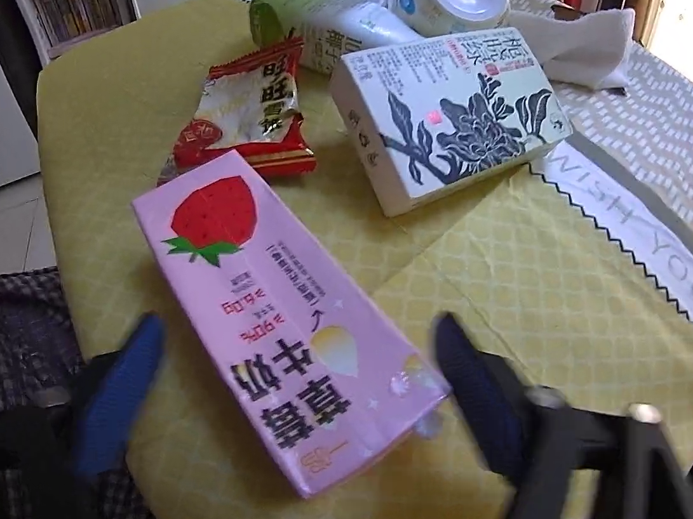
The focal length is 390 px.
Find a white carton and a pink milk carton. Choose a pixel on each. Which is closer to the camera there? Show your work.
White carton: at (447, 118), depth ~ 16.8 cm
Pink milk carton: at (282, 315), depth ~ 11.7 cm
Compare the depths: 11.7 < 16.8
Closer: pink milk carton
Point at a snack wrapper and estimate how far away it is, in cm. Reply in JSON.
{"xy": [253, 112], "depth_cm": 22.6}
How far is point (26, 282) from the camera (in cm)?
31.4
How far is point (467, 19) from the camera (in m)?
0.208
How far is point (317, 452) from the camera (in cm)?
8.9
